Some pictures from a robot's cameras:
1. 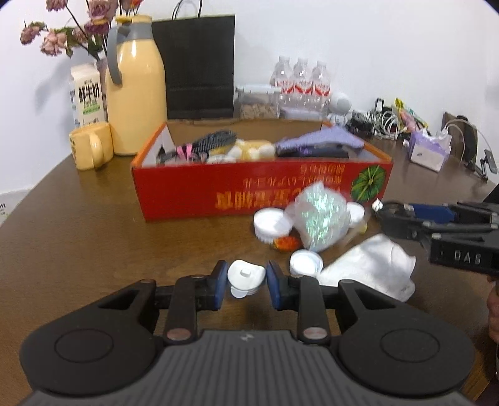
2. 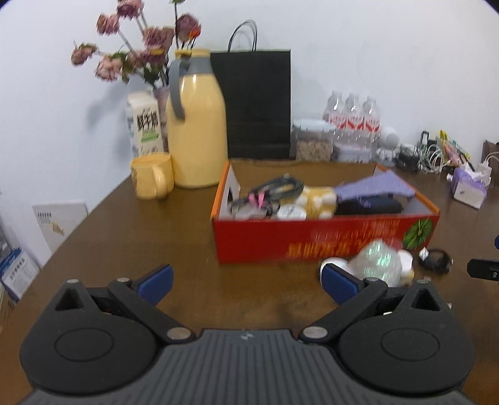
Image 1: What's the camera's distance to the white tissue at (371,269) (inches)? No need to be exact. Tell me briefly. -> 8 in.
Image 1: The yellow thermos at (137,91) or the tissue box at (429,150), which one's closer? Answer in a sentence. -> I'd say the yellow thermos.
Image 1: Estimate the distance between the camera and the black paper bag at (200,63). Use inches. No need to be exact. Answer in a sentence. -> I'd estimate 20 in.
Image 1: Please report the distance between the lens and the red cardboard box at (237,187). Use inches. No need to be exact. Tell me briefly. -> 10 in.
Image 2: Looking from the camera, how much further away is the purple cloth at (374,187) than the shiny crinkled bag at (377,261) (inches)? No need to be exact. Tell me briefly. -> 5 in farther.
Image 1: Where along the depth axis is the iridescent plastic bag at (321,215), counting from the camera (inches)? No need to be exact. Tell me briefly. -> Estimated at 8 in.
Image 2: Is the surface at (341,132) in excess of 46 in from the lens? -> no
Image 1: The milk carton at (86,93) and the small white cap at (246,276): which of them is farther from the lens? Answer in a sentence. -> The milk carton lies farther out.
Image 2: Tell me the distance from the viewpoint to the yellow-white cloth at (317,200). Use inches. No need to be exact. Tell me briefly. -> 14 in or so.
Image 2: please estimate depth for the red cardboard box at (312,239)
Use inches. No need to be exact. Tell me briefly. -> Close to 11 in.
